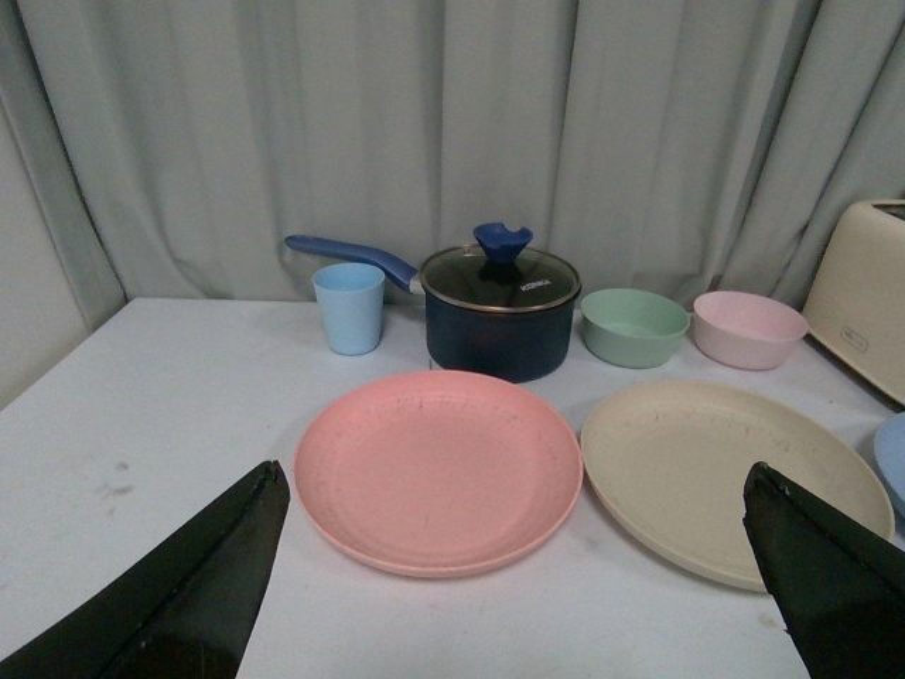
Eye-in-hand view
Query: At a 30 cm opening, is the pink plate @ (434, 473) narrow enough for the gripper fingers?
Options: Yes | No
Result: Yes
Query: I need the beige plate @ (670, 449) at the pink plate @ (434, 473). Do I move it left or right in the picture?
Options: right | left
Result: left
